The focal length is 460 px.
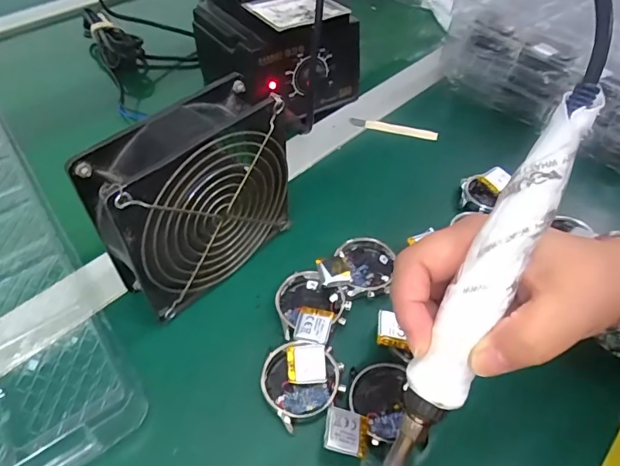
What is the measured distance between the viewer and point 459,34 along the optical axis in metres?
0.465

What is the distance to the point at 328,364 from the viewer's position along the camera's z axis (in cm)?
28.0

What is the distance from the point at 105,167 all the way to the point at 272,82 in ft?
0.681

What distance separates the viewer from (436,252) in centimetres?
20.4

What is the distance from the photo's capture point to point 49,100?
21.83 inches

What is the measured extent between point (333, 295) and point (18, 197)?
0.879 ft

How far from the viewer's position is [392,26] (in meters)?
0.697

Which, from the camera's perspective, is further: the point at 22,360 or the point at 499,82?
the point at 499,82

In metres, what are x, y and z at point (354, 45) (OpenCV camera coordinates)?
(0.042, -0.177, 0.431)

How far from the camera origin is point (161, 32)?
0.548m

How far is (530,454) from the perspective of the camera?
261mm

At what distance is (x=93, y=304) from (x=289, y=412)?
0.512 feet

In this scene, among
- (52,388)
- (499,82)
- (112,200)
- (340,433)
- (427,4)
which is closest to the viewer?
(112,200)

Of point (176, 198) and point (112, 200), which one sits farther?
point (176, 198)

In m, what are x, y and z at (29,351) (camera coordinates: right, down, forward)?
(-0.174, 0.073, 0.291)

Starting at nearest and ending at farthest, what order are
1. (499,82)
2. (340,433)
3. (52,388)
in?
(340,433) → (52,388) → (499,82)

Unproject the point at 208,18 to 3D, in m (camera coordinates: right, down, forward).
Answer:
(-0.100, -0.211, 0.451)

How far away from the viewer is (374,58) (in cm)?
72.9

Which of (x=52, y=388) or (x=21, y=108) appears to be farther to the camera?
(x=21, y=108)

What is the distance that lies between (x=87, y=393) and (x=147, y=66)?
41.4 cm

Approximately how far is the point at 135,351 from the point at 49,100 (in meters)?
0.404

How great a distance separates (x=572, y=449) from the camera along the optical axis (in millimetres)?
261
